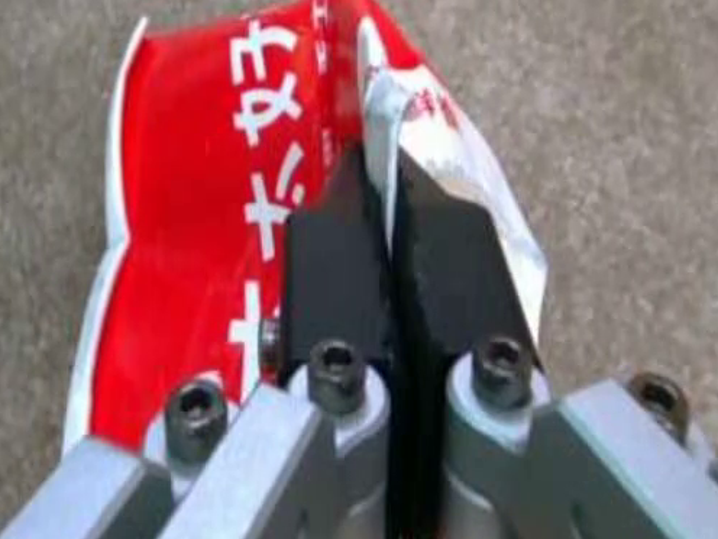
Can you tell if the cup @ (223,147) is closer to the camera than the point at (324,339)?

No

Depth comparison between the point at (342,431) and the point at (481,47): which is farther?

The point at (481,47)

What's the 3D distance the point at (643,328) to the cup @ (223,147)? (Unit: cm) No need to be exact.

14 centimetres

